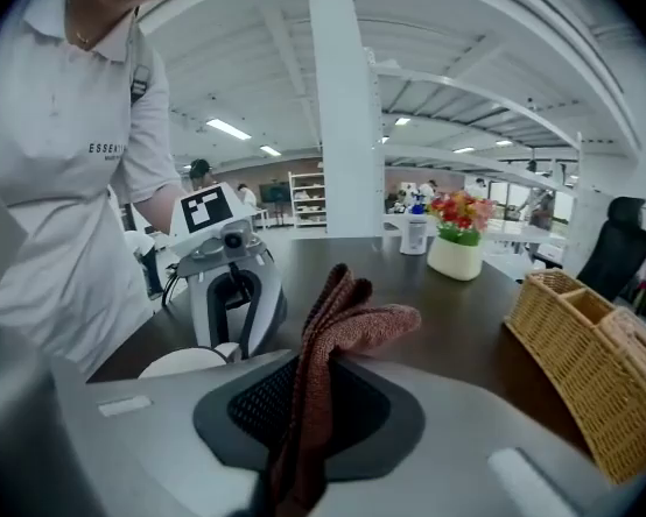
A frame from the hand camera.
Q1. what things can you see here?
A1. a cloth, a wicker basket, a pot of flowers, a white container, a handheld gripper device, a black chair, shelves and a few people.

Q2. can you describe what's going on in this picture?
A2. a gripper is holding up a cloth over a dark table in a big white workspace, with someone in a white shirt standing beside it and other people in the background.

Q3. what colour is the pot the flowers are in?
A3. white or cream

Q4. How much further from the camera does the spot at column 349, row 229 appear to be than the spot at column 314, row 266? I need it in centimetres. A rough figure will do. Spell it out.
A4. Forty-four centimetres

